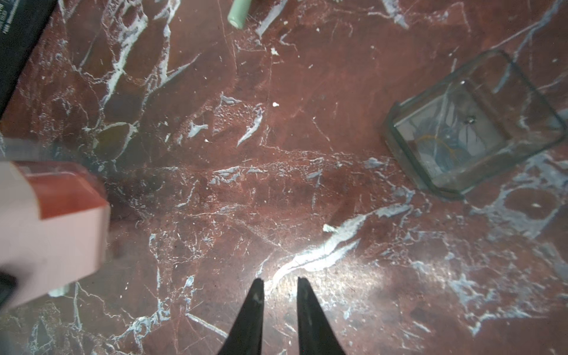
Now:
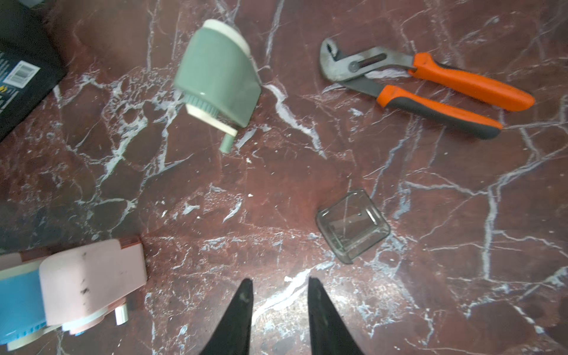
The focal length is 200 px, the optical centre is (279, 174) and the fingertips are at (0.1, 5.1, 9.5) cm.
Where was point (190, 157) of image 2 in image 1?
[197, 59]
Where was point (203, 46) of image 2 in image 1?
out of view
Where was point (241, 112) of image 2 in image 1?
out of view
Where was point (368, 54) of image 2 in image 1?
out of view
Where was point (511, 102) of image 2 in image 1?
out of view
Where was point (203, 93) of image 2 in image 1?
out of view
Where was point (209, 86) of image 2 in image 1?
out of view
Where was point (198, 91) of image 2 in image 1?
out of view
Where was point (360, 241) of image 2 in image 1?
[466, 170]
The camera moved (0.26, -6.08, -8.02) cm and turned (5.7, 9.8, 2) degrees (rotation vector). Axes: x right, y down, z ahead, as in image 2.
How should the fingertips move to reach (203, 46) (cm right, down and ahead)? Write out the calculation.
Same point in image 1: out of view, so can't triangulate
Depth ≈ 17.6 cm
Right of the camera ≈ -6.6 cm
Down from the camera ≈ -10.5 cm
From the fingertips = (right, down, depth) - fingertips = (-6.6, -10.5, 17.6) - (0.1, 5.1, 9.5) = (-6.7, -15.6, 8.1) cm
Between the fingers? no
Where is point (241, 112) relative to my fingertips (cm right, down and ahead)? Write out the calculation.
Same point in image 1: out of view, so can't triangulate
Depth ≈ 21.9 cm
Right of the camera ≈ -4.1 cm
Down from the camera ≈ -6.4 cm
From the fingertips = (right, down, depth) - fingertips = (-4.1, -6.4, 21.9) - (0.1, 5.1, 9.5) = (-4.2, -11.5, 12.4) cm
Between the fingers? no
